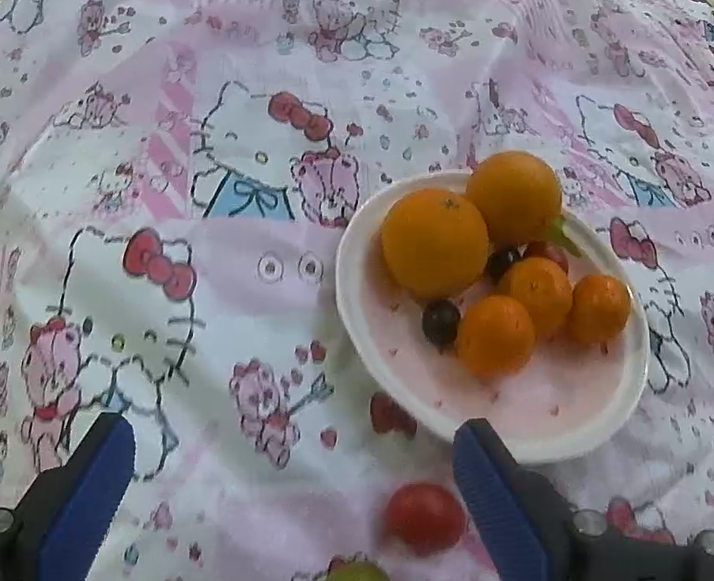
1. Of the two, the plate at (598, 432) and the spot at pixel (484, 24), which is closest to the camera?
the plate at (598, 432)
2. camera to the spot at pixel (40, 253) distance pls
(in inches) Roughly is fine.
about 9 inches
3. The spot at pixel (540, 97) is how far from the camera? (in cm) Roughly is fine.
about 41 centimetres
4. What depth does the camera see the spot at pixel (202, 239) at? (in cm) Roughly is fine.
about 26 centimetres
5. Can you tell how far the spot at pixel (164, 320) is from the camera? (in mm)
about 224 millimetres
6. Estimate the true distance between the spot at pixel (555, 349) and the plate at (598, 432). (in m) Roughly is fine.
about 0.07 metres
